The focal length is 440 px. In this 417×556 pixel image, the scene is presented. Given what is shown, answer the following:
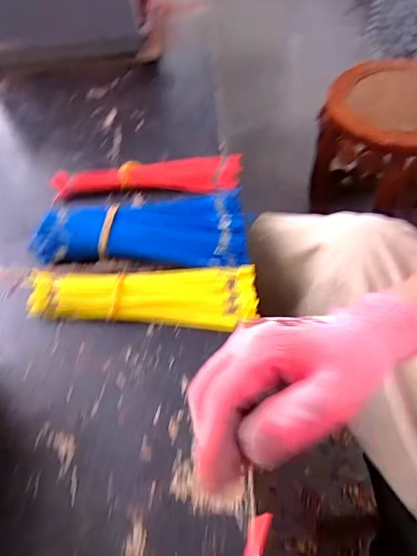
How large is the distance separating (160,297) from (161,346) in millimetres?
51

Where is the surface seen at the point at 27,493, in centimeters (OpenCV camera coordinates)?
(-15.5, 18.4, 37.3)

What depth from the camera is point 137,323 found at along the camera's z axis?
0.455 metres

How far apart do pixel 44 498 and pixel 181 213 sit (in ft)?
1.024

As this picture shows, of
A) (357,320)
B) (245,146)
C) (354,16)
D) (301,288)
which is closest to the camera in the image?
(357,320)

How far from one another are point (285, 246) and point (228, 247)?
91 millimetres

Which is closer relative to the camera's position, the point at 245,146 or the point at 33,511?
the point at 33,511

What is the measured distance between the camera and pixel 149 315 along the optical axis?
453 mm

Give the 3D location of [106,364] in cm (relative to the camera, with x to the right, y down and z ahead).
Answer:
(-10.2, 8.6, 43.3)

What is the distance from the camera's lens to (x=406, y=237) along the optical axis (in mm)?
452

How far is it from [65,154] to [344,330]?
53.0 cm

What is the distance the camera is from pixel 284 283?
1.739 ft

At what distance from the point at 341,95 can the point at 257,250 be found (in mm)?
544

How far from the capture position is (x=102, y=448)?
387 mm

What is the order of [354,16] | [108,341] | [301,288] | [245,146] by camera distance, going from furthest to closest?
1. [354,16]
2. [245,146]
3. [301,288]
4. [108,341]

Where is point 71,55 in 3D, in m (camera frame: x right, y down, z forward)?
(-0.239, -0.388, 0.760)

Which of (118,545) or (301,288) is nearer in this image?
(118,545)

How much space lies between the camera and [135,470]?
14.67 inches

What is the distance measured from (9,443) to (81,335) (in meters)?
0.120

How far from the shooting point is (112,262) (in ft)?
1.631

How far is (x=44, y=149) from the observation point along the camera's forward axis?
2.129 ft

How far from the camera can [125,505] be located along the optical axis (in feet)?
1.181

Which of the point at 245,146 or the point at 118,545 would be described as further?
the point at 245,146
